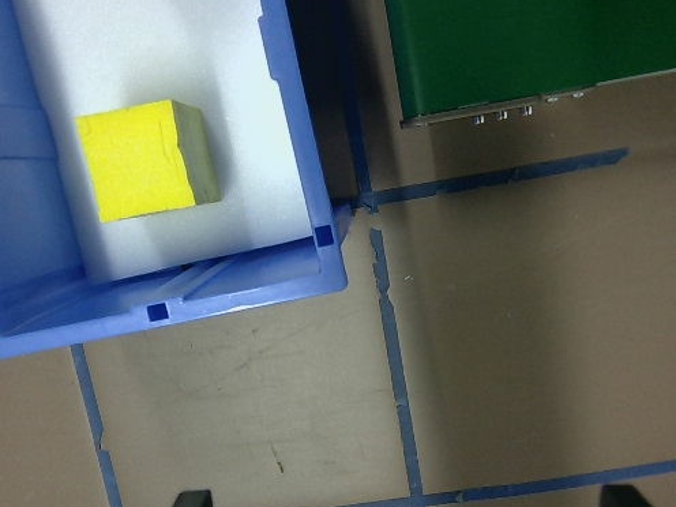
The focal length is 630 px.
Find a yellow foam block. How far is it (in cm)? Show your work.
Location: (147, 153)
Edge pixels: (88, 171), (207, 147)
Apparent size = sqrt((207 - 88)**2 + (171 - 147)**2) = 121 px
Actual size ~ 7.4 cm
Distance from the camera = focal length * actual size / apparent size = 630 * 7.4 / 121 = 38.5 cm
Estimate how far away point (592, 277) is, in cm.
45.7
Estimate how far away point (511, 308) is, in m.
0.465
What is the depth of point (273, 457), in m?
0.499
